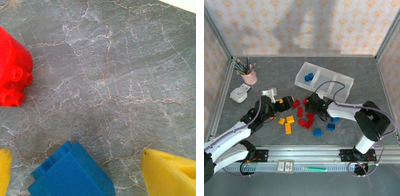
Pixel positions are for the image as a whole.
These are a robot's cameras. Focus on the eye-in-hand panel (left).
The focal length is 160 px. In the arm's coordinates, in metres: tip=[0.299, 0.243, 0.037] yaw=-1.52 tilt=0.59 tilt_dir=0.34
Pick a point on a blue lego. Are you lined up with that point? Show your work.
Blue lego: pixel (80, 178)
Spot straight below the gripper: (76, 156)
Offset right in the picture ≈ 0.004 m
Offset up in the picture ≈ -0.008 m
Picture right, in the arm's axes = (cos(yaw), sin(yaw)) = (cos(-1.52), sin(-1.52)) = (0.051, -0.999)
Picture up, in the arm's axes = (-sin(yaw), cos(yaw)) = (0.999, 0.051)
Move = offset right × picture right + offset up × picture up = 0.004 × (0.051, -0.999) + (-0.008) × (0.999, 0.051) = (-0.008, -0.004) m
New position = tip + move = (0.299, 0.243) + (-0.008, -0.004) = (0.291, 0.239) m
Distance to move = √((-0.008)² + (-0.004)²) = 0.009 m
Lined up (within 0.02 m)? 0.009 < 0.02, so yes
